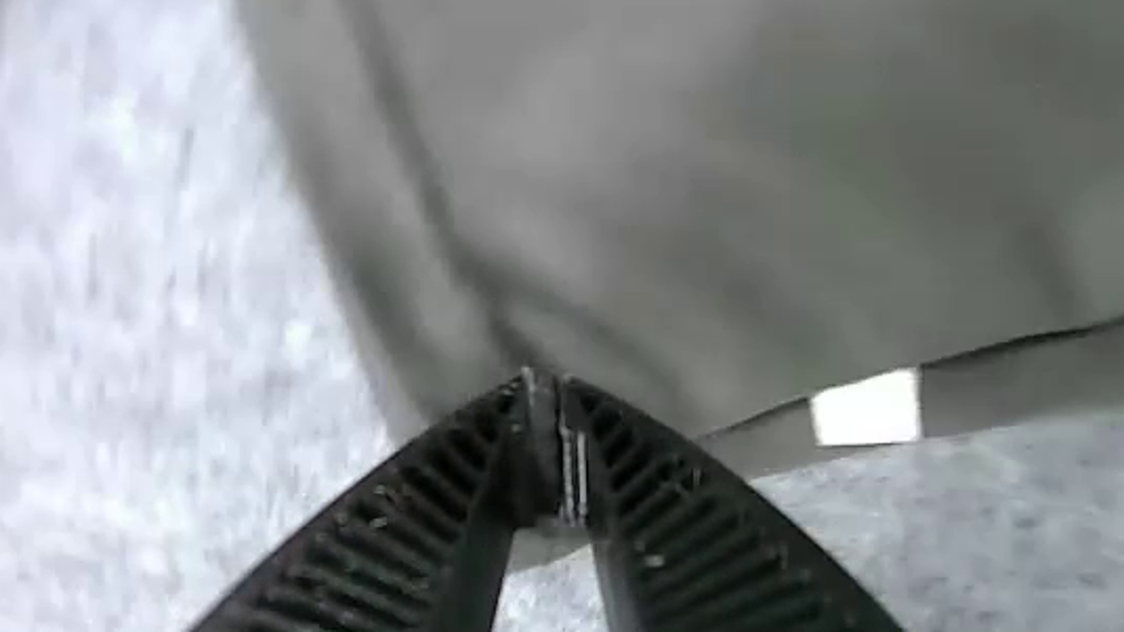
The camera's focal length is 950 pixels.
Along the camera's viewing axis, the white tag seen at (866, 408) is 5.8 in out.
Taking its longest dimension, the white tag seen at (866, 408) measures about 0.7 in.
